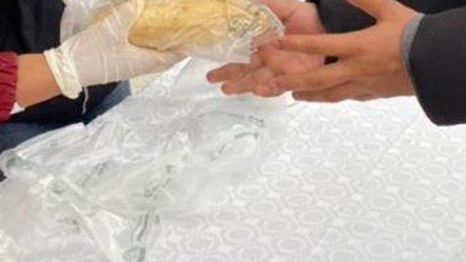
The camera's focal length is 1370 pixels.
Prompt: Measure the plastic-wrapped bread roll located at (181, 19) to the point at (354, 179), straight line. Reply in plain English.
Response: The segment joining the plastic-wrapped bread roll located at (181, 19) and the point at (354, 179) has a length of 0.27 m.

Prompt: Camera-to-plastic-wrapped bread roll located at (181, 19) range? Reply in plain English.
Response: The range from the camera to the plastic-wrapped bread roll located at (181, 19) is 1.29 m.

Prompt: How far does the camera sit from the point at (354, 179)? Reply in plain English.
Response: The distance from the camera to the point at (354, 179) is 1.41 m.

